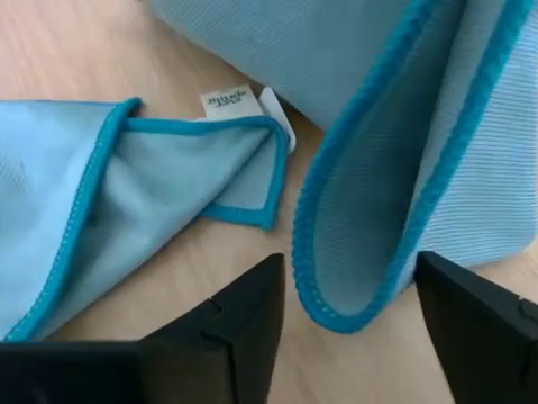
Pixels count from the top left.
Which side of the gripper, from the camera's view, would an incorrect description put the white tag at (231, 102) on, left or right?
right
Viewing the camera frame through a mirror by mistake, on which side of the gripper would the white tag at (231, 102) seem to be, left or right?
right
